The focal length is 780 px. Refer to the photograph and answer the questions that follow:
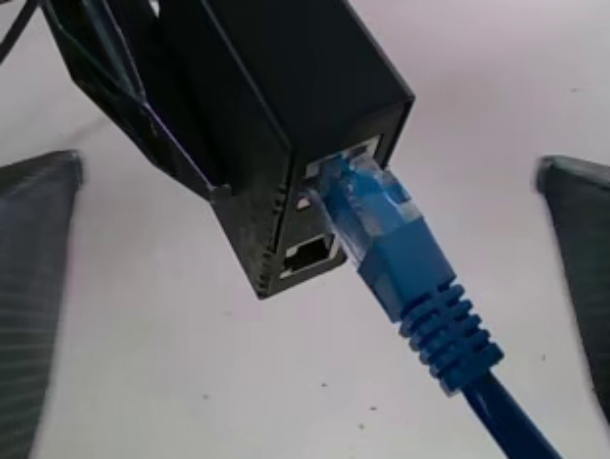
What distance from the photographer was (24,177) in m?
0.09

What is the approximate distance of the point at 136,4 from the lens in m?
0.12

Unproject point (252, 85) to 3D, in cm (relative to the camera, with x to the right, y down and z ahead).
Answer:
(-0.7, -1.9, 10.0)

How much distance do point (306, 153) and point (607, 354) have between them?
41mm

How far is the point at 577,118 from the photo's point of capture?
25.3cm

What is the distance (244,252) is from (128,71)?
3.4cm

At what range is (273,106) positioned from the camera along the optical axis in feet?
0.32

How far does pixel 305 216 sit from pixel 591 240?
0.126ft

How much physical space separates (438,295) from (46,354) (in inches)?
1.86

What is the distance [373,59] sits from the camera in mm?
102

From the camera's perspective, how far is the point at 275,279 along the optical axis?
0.12m

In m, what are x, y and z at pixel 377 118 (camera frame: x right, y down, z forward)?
(0.009, -0.014, 0.100)

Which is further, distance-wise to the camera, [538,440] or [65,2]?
[65,2]

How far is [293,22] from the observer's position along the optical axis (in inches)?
4.09

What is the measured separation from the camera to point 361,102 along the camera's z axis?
0.10 m

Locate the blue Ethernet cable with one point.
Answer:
(428, 310)
